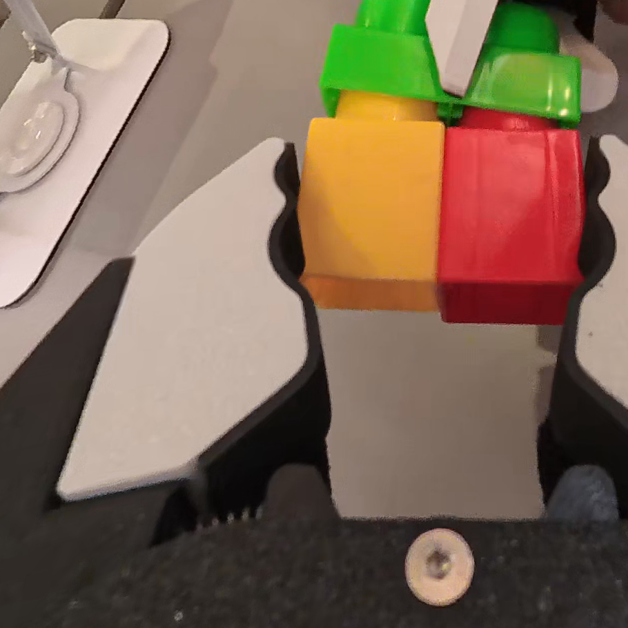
Q: checking depth order, the green block located at [381, 63] or the stand located at [104, 103] nearer the camera?
(1) the stand
(2) the green block
A: 2
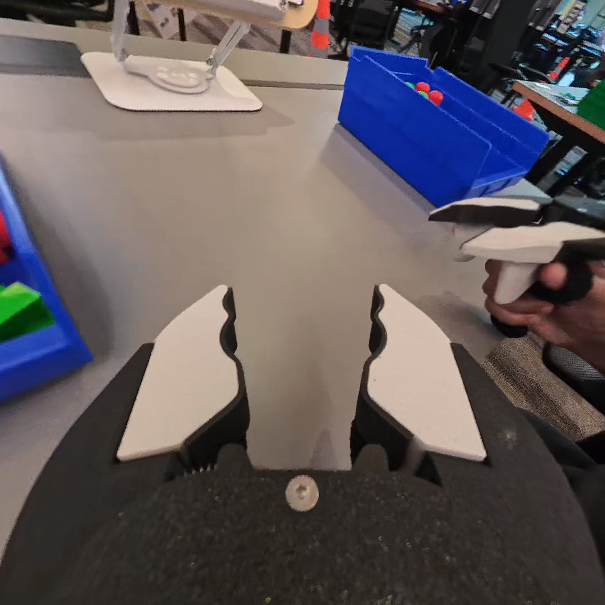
Q: checking depth order, the bare grey table located at [200, 206] or the green block located at [12, 307] nearer the camera?
(1) the green block
(2) the bare grey table
A: 1
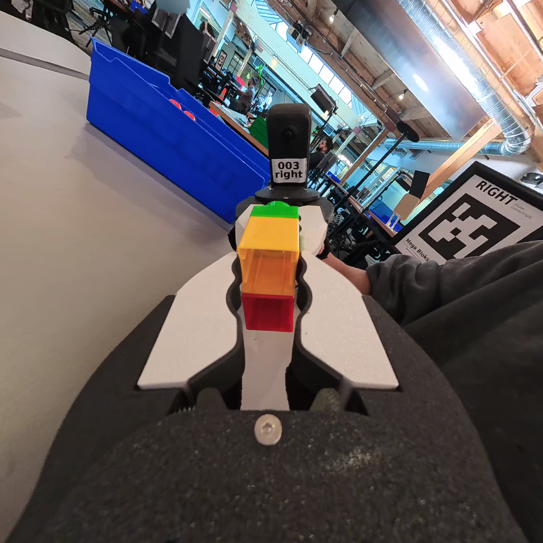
Q: checking depth order, the green block located at [274, 211] or the grey sleeve located at [455, 293] nearer the camera?
(1) the grey sleeve
(2) the green block
A: 2
